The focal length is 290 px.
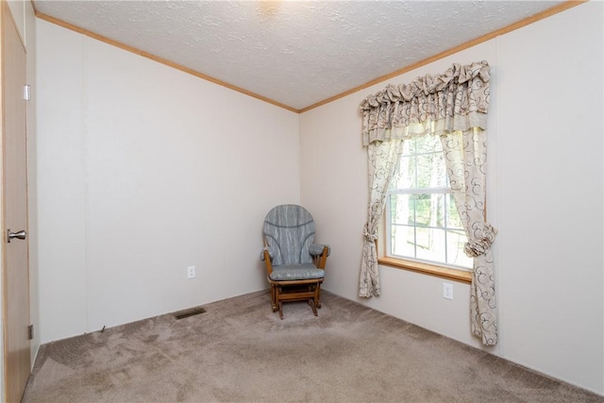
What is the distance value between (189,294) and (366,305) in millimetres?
1792

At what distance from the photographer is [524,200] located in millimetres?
1897

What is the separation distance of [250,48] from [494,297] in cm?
267

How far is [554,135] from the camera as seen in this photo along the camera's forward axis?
177 cm

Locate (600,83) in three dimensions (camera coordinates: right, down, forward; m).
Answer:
(1.66, -0.66, 1.61)

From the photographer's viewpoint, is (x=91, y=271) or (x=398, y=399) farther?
(x=91, y=271)

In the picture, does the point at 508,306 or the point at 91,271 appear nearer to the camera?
the point at 508,306

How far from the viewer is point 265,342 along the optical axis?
2230 millimetres

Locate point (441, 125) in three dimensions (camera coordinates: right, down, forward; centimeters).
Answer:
(108, -59, 225)

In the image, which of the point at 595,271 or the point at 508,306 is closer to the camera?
the point at 595,271

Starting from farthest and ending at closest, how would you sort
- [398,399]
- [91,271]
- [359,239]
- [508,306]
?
[359,239], [91,271], [508,306], [398,399]

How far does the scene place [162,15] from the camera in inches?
82.0

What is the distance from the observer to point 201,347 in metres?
2.15

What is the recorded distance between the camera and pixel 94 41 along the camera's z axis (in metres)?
2.42

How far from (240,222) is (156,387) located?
5.99 ft

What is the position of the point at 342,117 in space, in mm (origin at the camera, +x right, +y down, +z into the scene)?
(444, -929, 3199)

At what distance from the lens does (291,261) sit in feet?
10.4

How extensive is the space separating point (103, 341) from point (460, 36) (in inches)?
139

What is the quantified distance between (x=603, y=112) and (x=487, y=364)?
5.43ft

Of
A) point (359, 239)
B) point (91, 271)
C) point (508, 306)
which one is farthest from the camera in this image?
point (359, 239)

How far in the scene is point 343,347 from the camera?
214 cm

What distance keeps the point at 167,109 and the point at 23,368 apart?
2190 mm

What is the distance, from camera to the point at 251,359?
2.00 m
